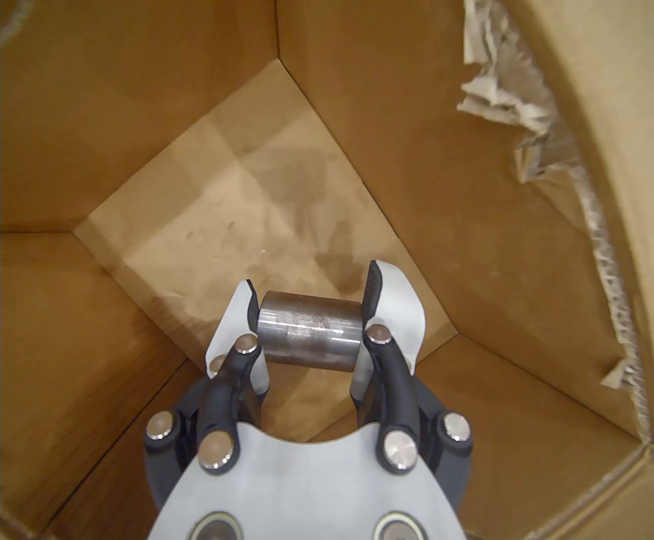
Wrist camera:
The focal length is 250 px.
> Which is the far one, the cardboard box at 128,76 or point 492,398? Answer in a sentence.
Comparing the cardboard box at 128,76 with point 492,398, the object at greater depth is point 492,398.
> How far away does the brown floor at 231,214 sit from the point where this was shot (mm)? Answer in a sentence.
In camera coordinates, the brown floor at 231,214 has a depth of 203 mm.
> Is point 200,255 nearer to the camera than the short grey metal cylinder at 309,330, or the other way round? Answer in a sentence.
Of point 200,255 and the short grey metal cylinder at 309,330, the one nearer the lens is the short grey metal cylinder at 309,330.
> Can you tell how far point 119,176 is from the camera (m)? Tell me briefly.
The range from the camera to point 119,176 is 0.175 m.
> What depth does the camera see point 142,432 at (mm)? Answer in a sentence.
In this image, the depth of point 142,432 is roughly 147 mm.
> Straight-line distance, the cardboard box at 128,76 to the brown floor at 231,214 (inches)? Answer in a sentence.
The actual distance between the cardboard box at 128,76 and the brown floor at 231,214 is close to 4.3 in.
